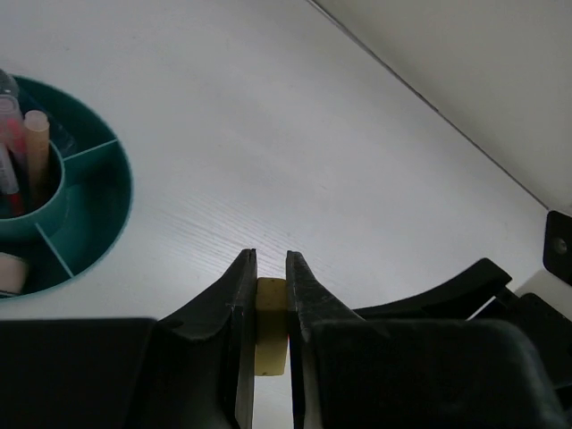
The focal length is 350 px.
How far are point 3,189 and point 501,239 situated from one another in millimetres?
762

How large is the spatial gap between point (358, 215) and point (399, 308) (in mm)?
299

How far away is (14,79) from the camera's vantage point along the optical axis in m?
0.229

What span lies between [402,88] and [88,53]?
487 mm

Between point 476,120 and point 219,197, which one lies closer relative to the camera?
point 219,197

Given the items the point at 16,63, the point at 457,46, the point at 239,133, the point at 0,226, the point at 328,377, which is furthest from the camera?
the point at 457,46

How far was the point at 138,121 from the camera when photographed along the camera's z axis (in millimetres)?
360

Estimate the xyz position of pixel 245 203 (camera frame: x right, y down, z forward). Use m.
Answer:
(-0.050, -0.019, 0.406)

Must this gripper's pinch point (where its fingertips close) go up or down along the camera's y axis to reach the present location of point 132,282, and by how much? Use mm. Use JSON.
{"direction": "down", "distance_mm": 43}

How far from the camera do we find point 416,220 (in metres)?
0.559

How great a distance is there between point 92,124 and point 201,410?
260mm

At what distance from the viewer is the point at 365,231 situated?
496 mm

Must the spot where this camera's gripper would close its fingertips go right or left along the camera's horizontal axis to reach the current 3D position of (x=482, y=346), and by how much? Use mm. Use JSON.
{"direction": "right", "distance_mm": 24}

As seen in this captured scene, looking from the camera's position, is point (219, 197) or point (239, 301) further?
point (219, 197)

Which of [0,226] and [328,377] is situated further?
[0,226]

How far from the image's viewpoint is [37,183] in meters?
0.228

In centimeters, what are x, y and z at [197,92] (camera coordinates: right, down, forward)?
(-10.6, -14.7, 40.3)

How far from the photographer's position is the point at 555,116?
61.4 cm

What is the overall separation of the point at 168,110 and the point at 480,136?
0.617 m

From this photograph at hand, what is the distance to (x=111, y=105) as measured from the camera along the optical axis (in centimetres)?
35.0

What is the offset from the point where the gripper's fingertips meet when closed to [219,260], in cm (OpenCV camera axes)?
(-6.8, 2.8, 22.6)

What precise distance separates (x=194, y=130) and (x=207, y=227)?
0.112 metres

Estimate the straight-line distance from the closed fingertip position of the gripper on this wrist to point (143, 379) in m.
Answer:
0.111

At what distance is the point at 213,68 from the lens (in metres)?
0.421

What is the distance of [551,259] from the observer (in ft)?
0.665

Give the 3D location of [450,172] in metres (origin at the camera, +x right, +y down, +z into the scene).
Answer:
(0.298, -0.087, 0.638)

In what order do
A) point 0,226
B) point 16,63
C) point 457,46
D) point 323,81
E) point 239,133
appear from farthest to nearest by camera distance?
point 457,46 → point 323,81 → point 239,133 → point 16,63 → point 0,226
